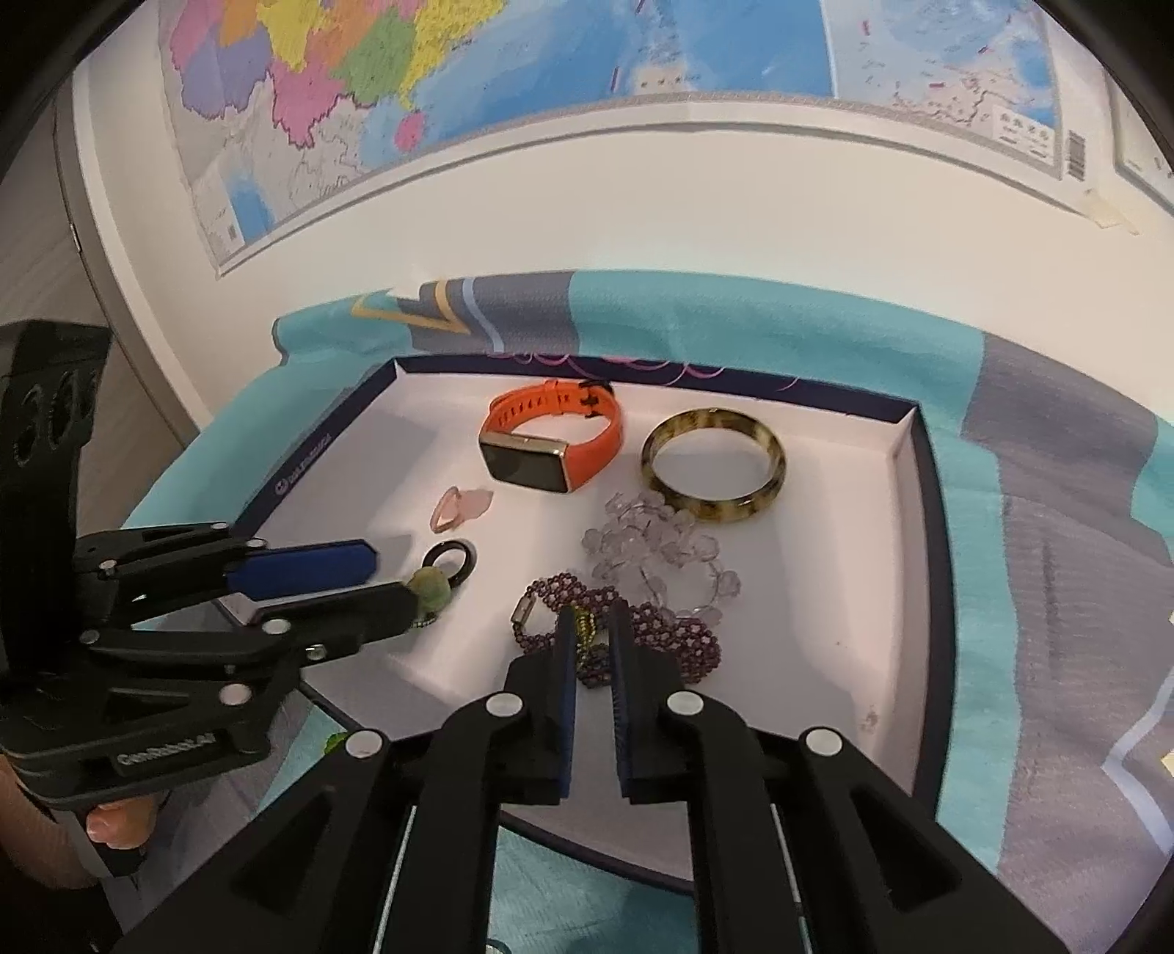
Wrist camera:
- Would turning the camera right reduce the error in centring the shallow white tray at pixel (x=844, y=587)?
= yes
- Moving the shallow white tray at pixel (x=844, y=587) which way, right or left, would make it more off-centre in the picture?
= right
